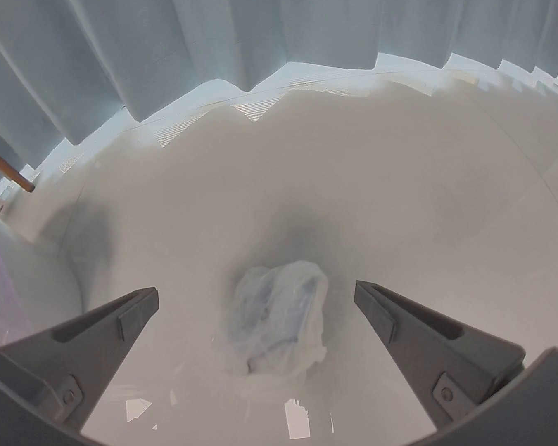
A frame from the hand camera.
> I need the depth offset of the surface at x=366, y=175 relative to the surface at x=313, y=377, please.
Roughly 9.0 centimetres.
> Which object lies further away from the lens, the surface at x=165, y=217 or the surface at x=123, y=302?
The surface at x=165, y=217.
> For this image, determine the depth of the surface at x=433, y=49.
Roughly 30.8 centimetres.
